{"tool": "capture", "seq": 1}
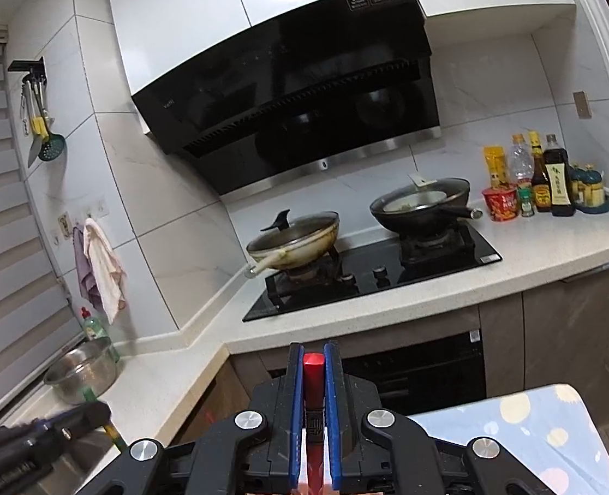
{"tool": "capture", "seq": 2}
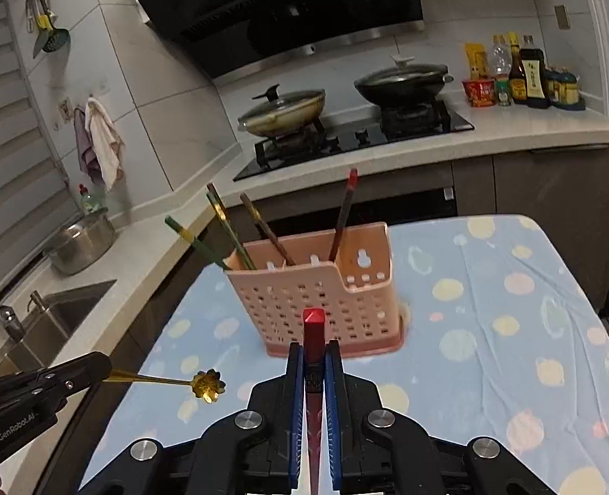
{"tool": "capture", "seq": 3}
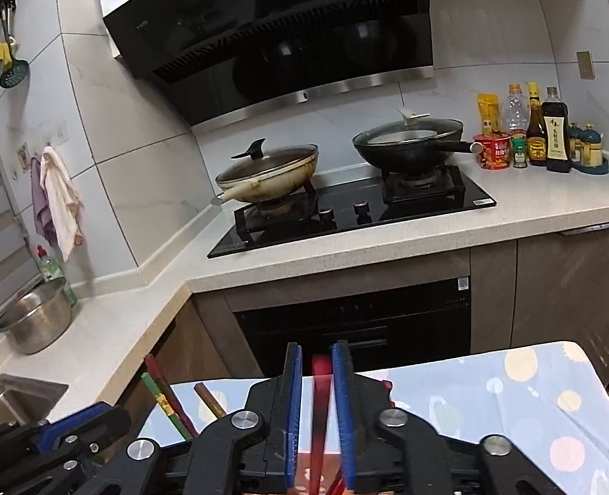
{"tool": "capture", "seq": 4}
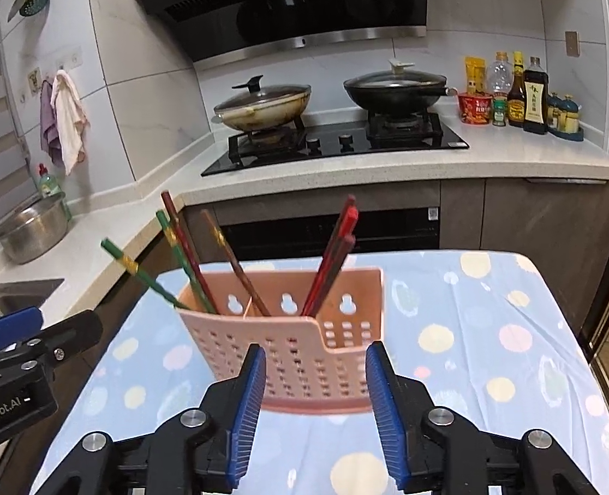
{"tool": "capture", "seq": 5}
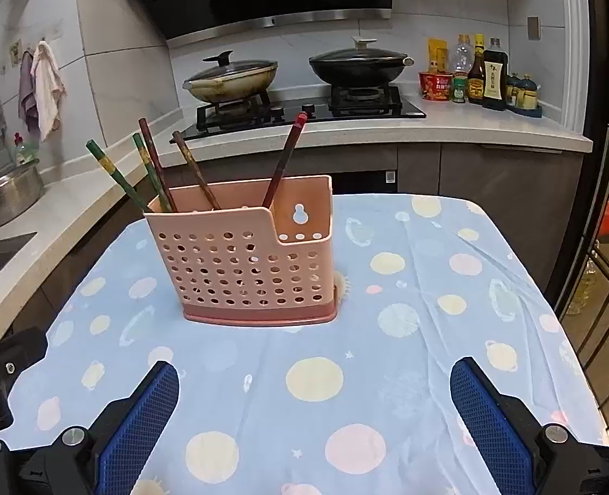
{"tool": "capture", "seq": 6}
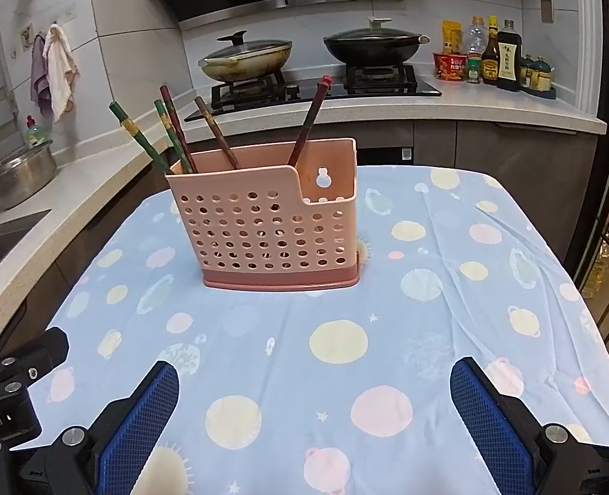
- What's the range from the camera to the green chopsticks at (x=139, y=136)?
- 27.6 cm
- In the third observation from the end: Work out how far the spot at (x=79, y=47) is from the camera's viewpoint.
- 67.0 cm
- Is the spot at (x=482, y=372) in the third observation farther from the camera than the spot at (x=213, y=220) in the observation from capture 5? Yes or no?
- yes
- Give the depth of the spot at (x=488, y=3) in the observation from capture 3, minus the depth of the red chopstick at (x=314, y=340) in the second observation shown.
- 74.9 cm
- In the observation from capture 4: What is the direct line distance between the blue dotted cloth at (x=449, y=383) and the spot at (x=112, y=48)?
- 109.9 cm
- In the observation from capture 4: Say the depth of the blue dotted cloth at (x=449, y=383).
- 32.8 cm
